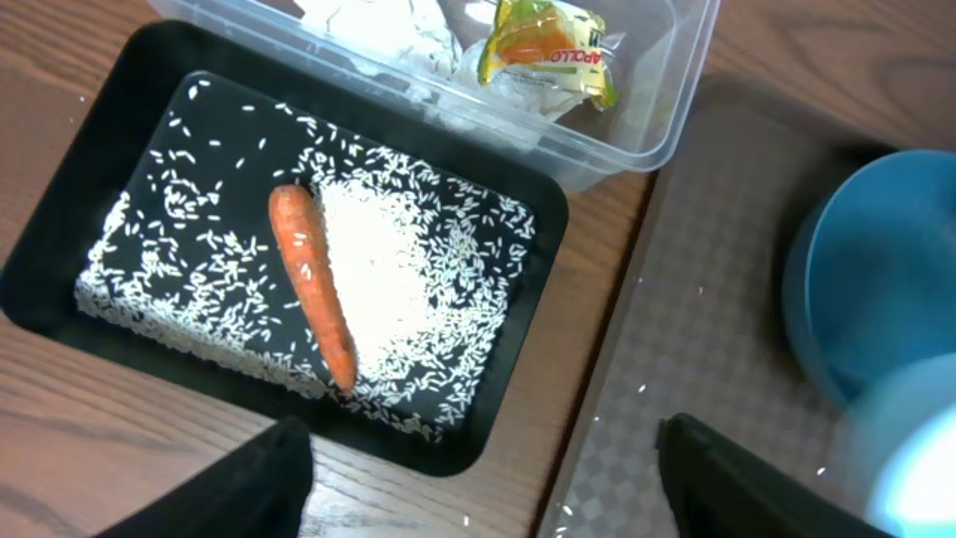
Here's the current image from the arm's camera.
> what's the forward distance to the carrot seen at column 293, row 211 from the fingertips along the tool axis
7.8 inches
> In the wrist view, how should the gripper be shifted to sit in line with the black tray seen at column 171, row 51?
7.4 inches to the left / 2.5 inches up
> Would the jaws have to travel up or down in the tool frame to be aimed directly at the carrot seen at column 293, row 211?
down
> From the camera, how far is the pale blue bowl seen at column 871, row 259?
14.2 inches
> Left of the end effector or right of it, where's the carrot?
left
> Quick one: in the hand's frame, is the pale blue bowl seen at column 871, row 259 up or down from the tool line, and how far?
3.2 inches down
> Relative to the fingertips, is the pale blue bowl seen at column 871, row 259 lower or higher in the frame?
higher
